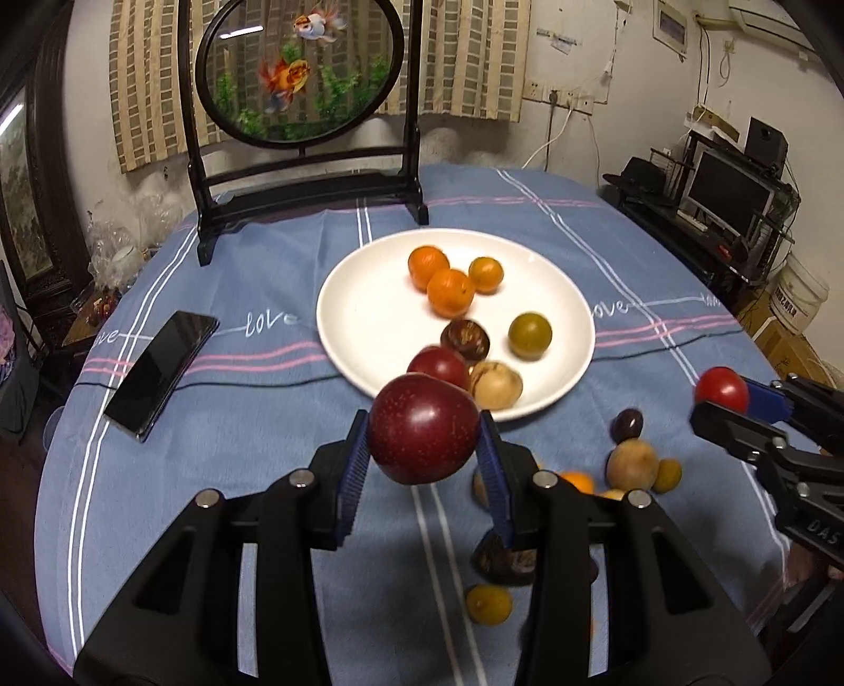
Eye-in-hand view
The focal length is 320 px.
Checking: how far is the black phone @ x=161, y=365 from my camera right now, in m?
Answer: roughly 0.242 m
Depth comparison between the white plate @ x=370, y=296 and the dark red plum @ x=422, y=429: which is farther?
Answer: the white plate
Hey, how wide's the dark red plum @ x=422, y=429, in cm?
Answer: roughly 3.6 cm
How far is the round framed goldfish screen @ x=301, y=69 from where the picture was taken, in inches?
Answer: roughly 12.4 in
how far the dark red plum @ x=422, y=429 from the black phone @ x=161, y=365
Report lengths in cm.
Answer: roughly 29.5 cm
